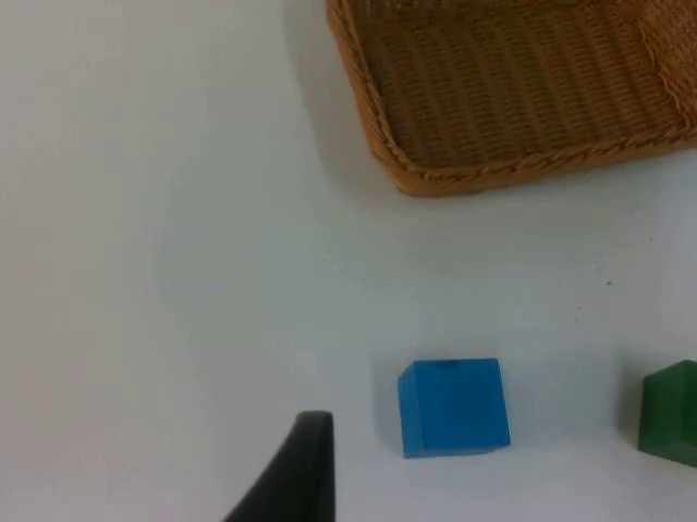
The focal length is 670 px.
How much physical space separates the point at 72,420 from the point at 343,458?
156mm

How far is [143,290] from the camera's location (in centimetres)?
41.6

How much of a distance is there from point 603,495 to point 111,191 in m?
0.363

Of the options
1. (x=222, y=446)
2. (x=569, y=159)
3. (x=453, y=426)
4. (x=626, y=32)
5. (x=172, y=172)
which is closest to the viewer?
(x=453, y=426)

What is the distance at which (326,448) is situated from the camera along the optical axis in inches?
3.93

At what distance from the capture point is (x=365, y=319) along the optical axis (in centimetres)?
42.8

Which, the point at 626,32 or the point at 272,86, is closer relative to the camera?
the point at 272,86

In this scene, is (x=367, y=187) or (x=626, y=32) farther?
(x=626, y=32)

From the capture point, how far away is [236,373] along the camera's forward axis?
40.4 cm

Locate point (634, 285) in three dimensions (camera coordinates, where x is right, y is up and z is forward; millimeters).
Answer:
(194, -9, 464)

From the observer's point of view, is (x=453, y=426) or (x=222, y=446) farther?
(x=222, y=446)

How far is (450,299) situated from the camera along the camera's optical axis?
0.442 meters

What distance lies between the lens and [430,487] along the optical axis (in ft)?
1.295

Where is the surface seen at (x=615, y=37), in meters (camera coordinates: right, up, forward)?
(0.208, 0.187, 0.533)

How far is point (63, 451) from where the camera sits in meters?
0.375

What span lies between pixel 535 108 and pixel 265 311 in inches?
9.90

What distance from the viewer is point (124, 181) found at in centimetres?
44.3

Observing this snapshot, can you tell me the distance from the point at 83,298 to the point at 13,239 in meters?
0.059

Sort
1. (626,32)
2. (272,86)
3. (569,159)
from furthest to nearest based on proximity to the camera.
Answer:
(626,32)
(272,86)
(569,159)

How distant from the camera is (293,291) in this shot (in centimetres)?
42.9

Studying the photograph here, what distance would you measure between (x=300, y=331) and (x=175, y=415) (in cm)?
8.9

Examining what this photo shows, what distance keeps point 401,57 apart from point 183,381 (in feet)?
0.920

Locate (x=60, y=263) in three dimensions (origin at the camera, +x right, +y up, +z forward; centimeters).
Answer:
(-18.1, 0.6, 41.6)
